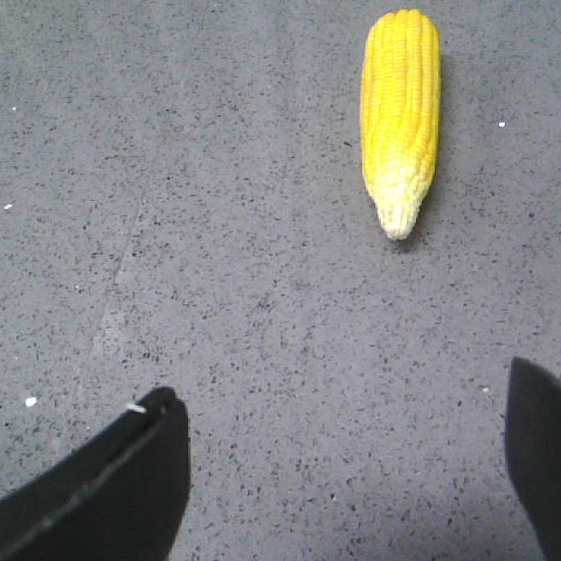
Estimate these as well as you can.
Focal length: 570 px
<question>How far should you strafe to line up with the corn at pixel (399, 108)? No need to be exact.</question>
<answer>3 centimeters right.</answer>
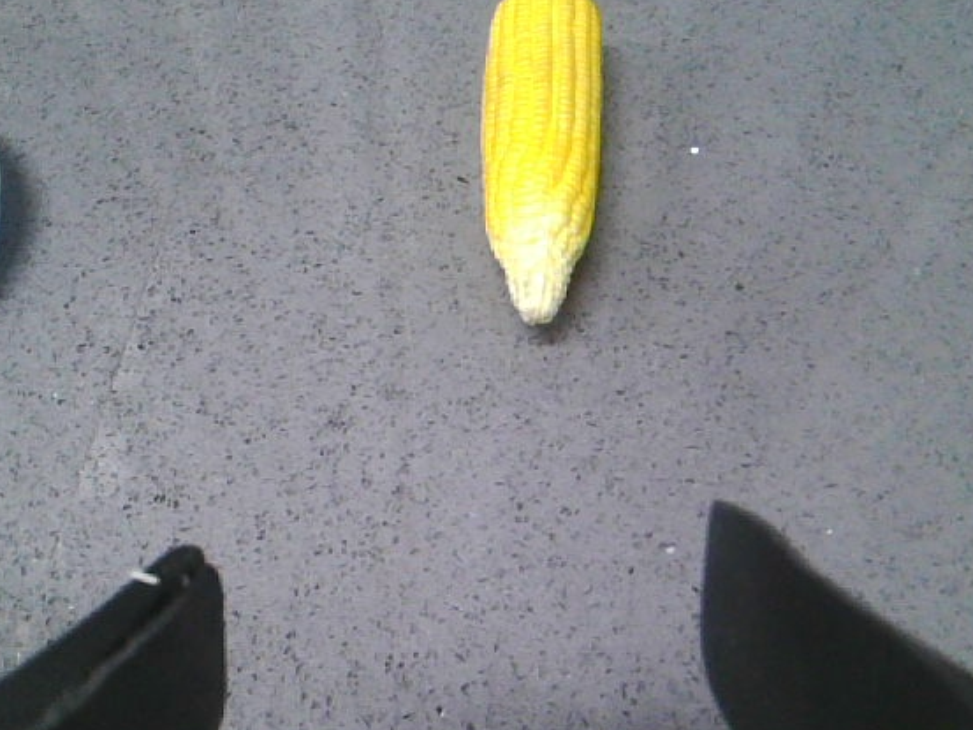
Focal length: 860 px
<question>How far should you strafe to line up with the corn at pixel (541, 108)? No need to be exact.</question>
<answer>3 centimeters right.</answer>
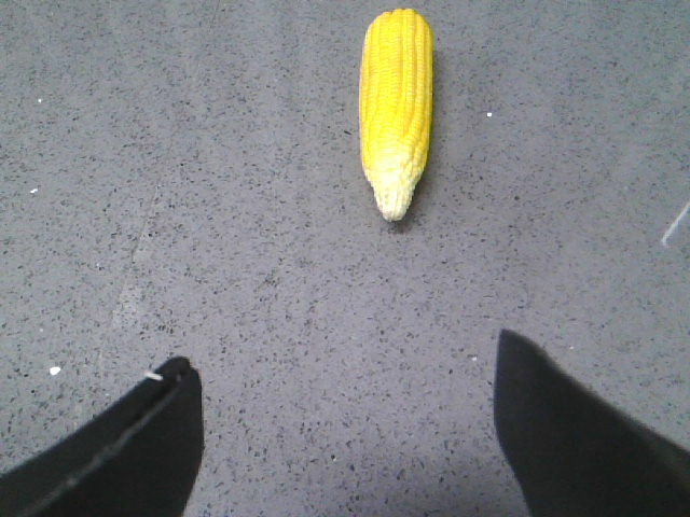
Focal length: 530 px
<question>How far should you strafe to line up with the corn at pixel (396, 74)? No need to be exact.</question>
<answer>3 centimeters right.</answer>
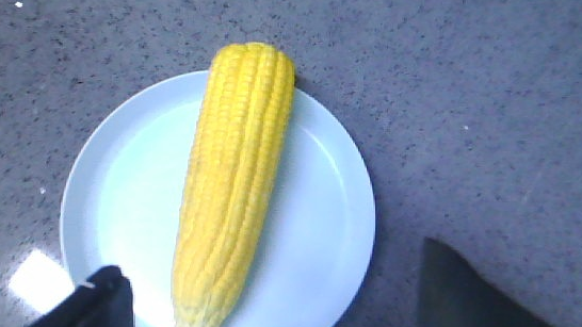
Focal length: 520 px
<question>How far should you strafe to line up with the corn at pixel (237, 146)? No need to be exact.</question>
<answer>2 centimeters left.</answer>
